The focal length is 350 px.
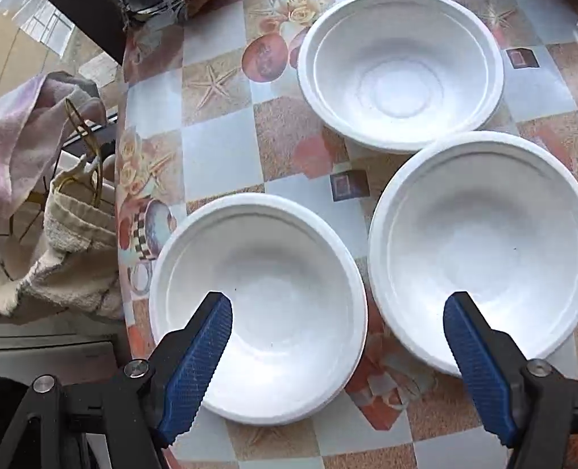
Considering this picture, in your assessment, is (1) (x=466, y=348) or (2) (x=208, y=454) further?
(2) (x=208, y=454)

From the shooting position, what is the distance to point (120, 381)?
3.00 inches

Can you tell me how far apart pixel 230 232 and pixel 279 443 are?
152 mm

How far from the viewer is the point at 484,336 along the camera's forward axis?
0.082 metres

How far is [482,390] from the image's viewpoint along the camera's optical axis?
0.247ft

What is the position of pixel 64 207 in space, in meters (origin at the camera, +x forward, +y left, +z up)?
(0.319, 0.243, 0.023)

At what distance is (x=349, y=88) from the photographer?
237mm

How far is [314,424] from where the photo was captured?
0.213 m

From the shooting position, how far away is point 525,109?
0.659 ft

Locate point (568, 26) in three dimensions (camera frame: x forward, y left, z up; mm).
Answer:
(195, -243, 184)

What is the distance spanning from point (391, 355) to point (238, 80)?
0.239 m

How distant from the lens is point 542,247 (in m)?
0.173

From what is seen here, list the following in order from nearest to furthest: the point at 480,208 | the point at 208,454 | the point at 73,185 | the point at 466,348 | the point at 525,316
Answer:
the point at 466,348
the point at 525,316
the point at 480,208
the point at 208,454
the point at 73,185

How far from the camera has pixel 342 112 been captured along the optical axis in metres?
0.224

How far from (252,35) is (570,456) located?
1.422 ft

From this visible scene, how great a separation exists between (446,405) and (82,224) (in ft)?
1.235

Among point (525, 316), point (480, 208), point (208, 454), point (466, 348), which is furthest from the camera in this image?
point (208, 454)

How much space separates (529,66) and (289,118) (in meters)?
0.198

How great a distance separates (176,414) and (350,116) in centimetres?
21.0

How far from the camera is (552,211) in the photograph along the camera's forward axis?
0.162m

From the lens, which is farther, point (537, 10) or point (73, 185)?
point (73, 185)

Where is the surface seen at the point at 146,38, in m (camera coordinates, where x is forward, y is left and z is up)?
(0.304, 0.157, 0.198)
